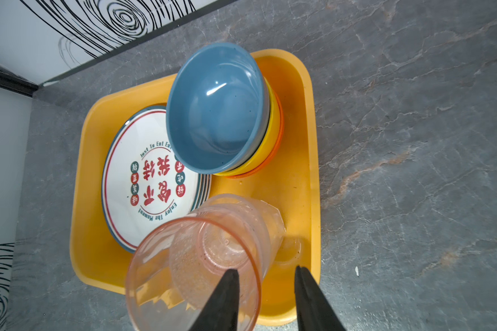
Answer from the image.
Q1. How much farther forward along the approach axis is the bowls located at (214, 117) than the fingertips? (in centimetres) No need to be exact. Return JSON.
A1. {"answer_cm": 16}

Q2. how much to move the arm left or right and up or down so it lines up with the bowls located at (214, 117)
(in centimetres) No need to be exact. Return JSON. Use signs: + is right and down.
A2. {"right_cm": -6, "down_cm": -4}

